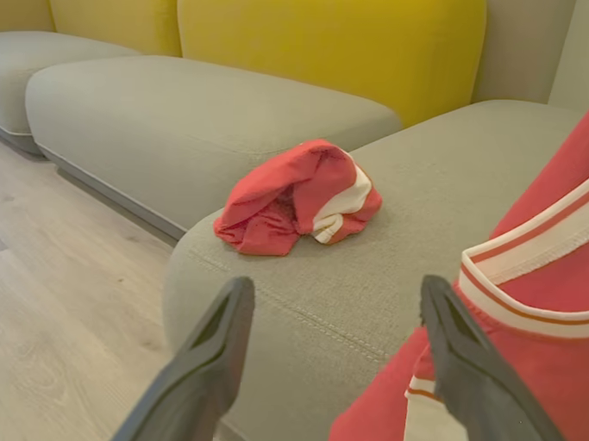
Judging by depth only, is the spot at (167, 46) nearer to the viewer than the spot at (413, 122)? Yes or no?
no
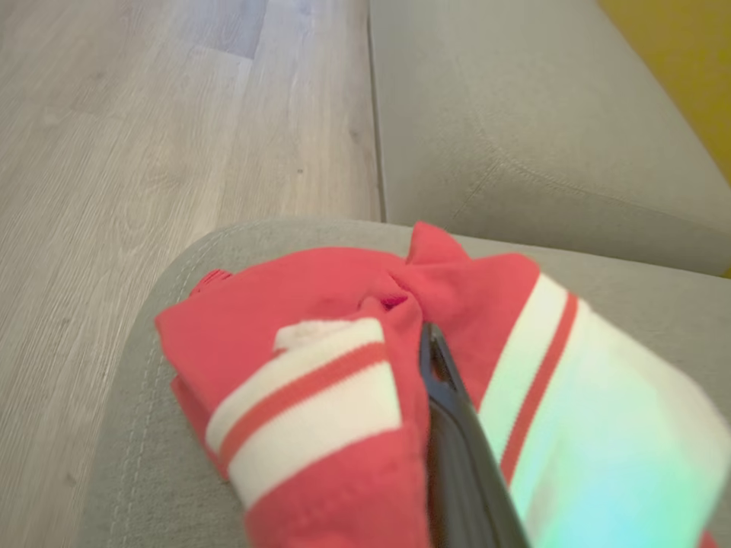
Judging by depth only, is the spot at (729, 240) nearer to the viewer than the spot at (353, 82)? Yes or no?
yes
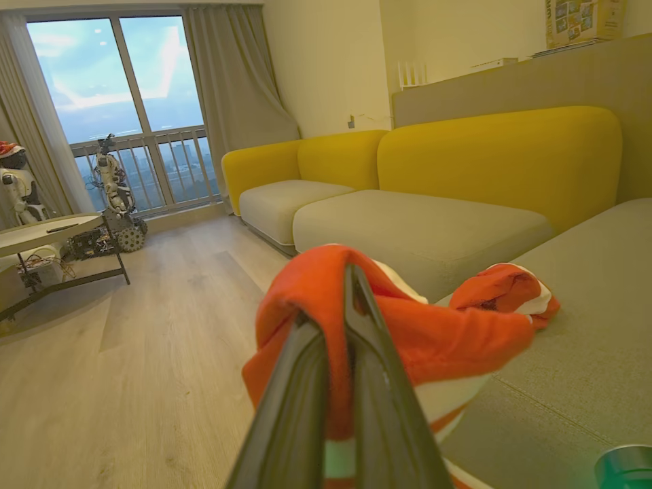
Judging by depth only, is the spot at (528, 152) nearer to the viewer than the spot at (225, 108)? Yes or no?
yes
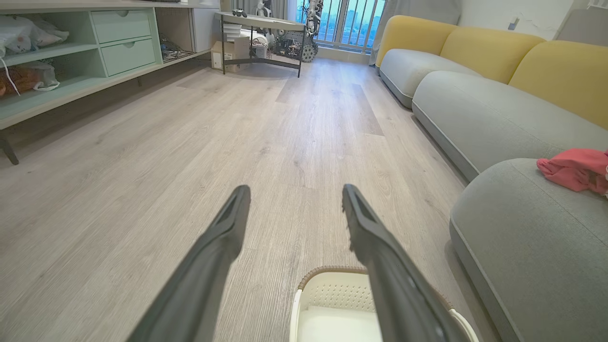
Judging by depth only, is the spot at (488, 246) nearer to the viewer than the spot at (317, 140)? Yes or no?
yes
